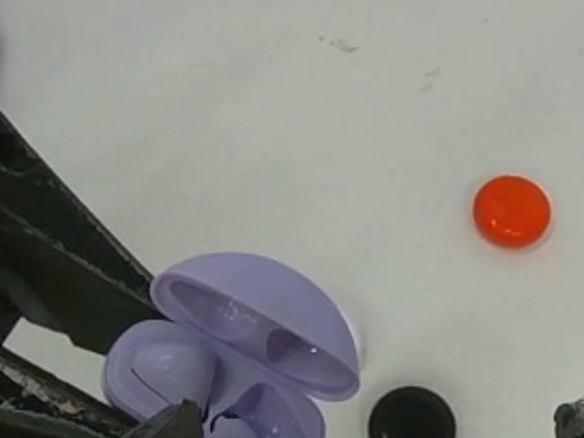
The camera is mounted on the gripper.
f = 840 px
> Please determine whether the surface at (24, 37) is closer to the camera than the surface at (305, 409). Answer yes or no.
no
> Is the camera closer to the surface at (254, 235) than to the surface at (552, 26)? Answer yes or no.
yes
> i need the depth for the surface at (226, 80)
596 mm
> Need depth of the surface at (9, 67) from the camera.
604 mm
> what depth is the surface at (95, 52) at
610 mm
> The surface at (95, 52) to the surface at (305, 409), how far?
481 mm
